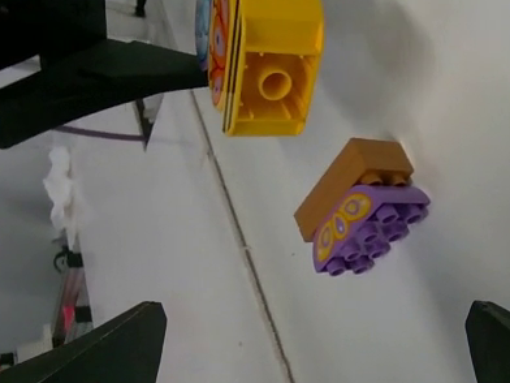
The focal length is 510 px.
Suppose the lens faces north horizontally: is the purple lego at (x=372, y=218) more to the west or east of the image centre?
east

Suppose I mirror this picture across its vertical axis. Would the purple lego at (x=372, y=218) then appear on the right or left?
left

